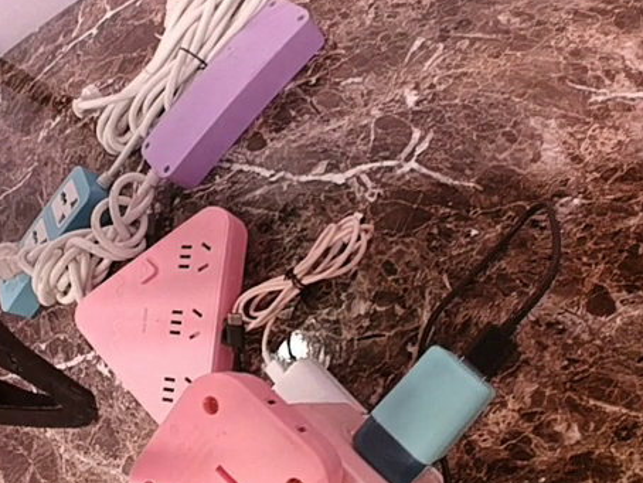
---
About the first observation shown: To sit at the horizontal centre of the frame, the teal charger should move left.
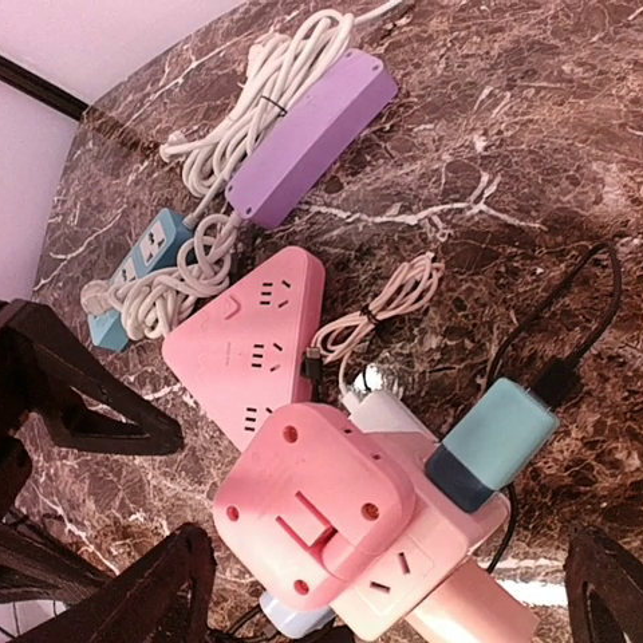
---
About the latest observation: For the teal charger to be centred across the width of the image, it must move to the left.
